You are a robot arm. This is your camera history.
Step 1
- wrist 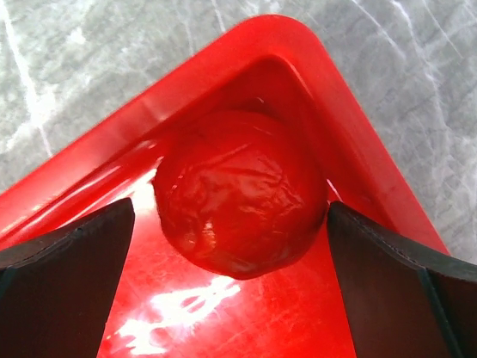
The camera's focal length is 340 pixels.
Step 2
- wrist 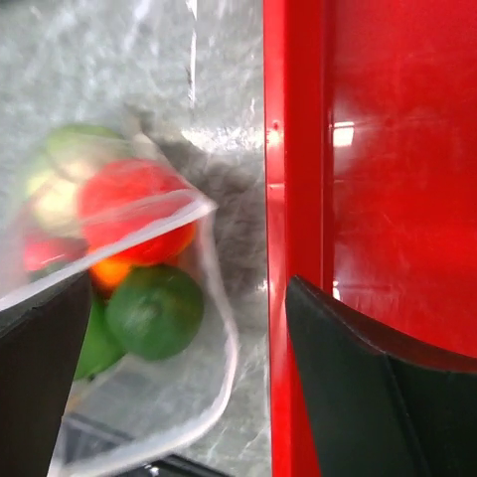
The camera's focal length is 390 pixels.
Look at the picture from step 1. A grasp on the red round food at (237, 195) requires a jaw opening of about 7cm.
